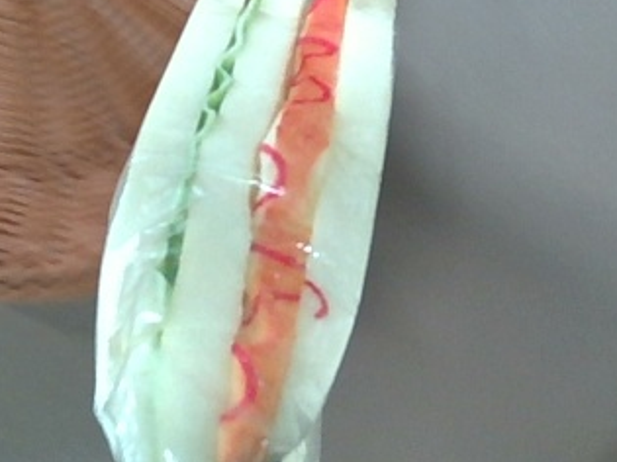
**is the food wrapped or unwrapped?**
wrapped in clear plastic

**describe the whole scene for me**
A pale sandwich in clear plastic fills the middle of the view, running from top to bottom with its filled edge showing. A brown woven item, likely a basket, sits at the upper left. The rest of the background is a plain grey surface.

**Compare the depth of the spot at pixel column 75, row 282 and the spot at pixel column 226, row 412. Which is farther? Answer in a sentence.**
Given the spot at pixel column 75, row 282 and the spot at pixel column 226, row 412, the farther one from the lens is the spot at pixel column 75, row 282.

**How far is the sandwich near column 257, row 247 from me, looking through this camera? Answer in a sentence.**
Relative to the camera, the sandwich near column 257, row 247 sits at a depth of 13.5 centimetres.

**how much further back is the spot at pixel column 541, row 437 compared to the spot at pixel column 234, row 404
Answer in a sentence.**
Seen from the camera, the spot at pixel column 541, row 437 lies further off than the spot at pixel column 234, row 404 by about 21.0 centimetres.

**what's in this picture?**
A plastic-wrapped sandwich with green and orange-red fillings and red sauce squiggles, in front of a brown woven item and a grey surface.

